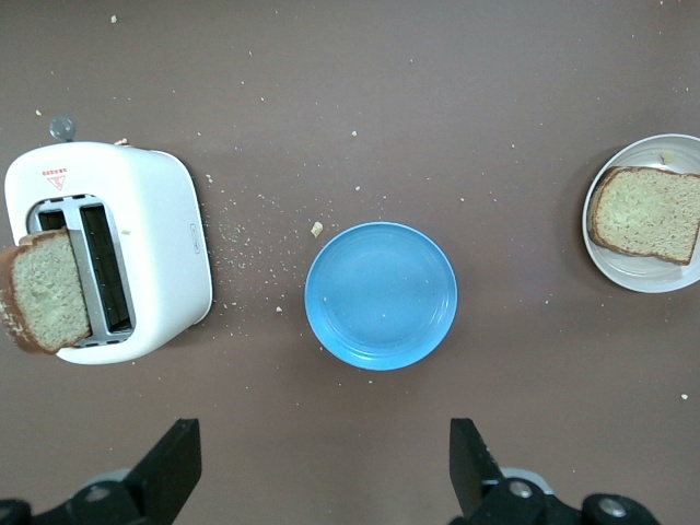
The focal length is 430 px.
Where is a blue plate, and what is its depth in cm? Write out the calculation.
Position in the image: (380, 295)
Endpoints: (305, 296), (456, 296)
Apparent size = 456 - 305 = 151 px
True size ≈ 19.6 cm
Distance from the camera = focal length · true size / apparent size = 430 · 19.6 / 151 = 55.8 cm
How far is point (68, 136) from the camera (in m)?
0.41
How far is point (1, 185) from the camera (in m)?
0.56
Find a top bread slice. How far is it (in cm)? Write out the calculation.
Position in the image: (645, 208)
Endpoints: (639, 255), (651, 167)
Apparent size = √((651 - 639)² + (255 - 167)²) = 89 px
True size ≈ 10.9 cm
Distance from the camera = focal length · true size / apparent size = 430 · 10.9 / 89 = 52.7 cm
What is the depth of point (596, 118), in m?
0.53
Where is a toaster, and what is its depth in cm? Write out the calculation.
Position in the image: (125, 202)
Endpoints: (88, 142), (134, 357)
Apparent size = √((134 - 88)² + (357 - 142)²) = 220 px
True size ≈ 21.4 cm
Distance from the camera = focal length · true size / apparent size = 430 · 21.4 / 220 = 41.8 cm
